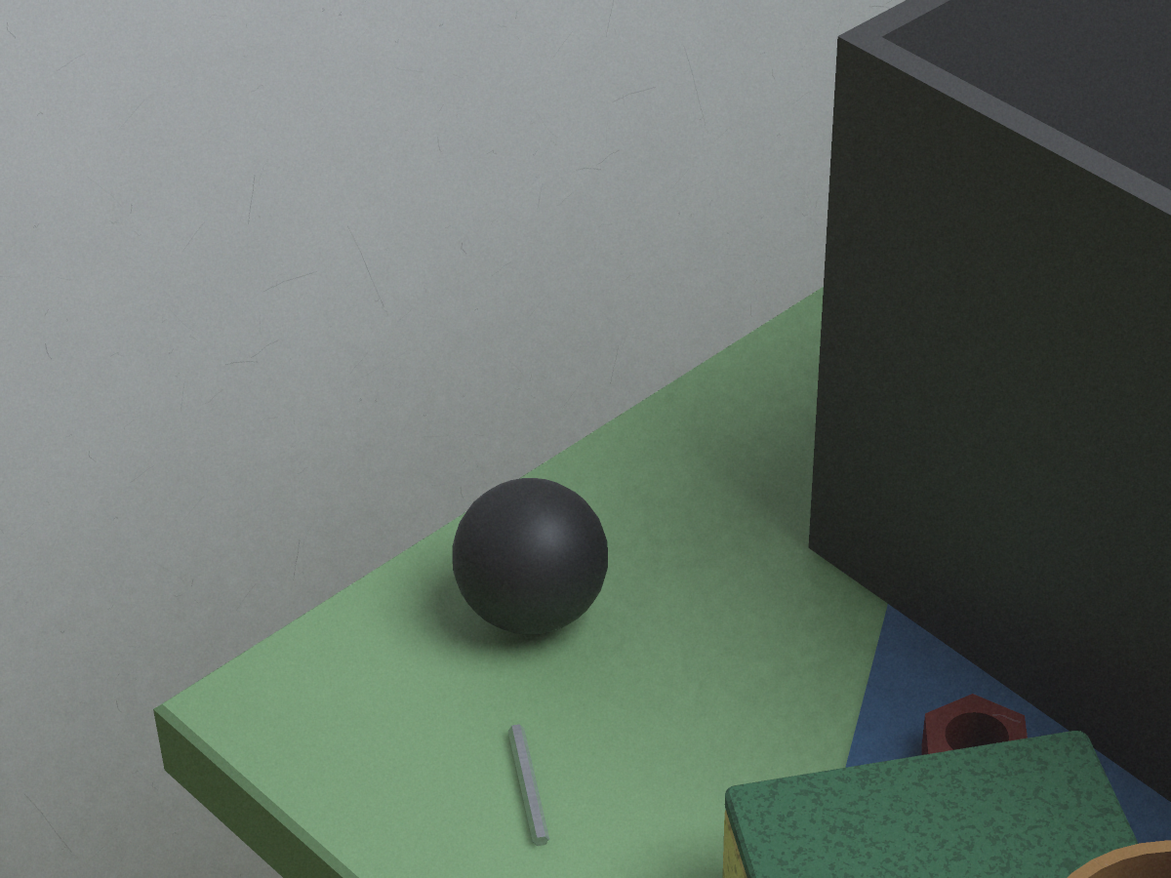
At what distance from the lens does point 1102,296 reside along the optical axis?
0.585 metres

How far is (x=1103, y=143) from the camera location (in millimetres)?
712

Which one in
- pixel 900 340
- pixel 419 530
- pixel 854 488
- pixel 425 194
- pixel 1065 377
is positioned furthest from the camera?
pixel 419 530

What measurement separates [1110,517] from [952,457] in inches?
2.02

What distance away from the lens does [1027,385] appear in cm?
62.0

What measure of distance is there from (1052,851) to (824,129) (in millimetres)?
758

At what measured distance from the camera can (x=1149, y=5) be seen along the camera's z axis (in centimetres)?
69.2

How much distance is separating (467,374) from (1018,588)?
567mm

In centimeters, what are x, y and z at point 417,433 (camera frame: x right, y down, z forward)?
(-7.9, -0.3, 119.1)

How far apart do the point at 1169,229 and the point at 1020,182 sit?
43mm

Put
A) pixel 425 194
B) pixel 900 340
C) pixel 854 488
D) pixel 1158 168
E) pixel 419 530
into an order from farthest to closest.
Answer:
pixel 419 530
pixel 425 194
pixel 1158 168
pixel 854 488
pixel 900 340

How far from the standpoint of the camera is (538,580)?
2.214ft

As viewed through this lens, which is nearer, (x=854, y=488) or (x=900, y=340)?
(x=900, y=340)

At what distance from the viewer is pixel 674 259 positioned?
1.270 metres

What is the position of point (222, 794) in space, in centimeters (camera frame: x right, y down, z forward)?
(-9.7, 9.5, 67.8)

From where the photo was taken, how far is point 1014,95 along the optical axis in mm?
667

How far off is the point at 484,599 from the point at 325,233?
42.8 cm

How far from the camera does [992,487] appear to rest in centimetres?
64.8

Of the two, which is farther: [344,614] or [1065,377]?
[344,614]

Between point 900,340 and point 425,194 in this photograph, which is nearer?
point 900,340

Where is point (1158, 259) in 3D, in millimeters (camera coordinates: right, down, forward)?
(128, -40, 566)

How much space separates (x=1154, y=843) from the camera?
541mm

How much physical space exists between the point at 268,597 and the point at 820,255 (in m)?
0.374
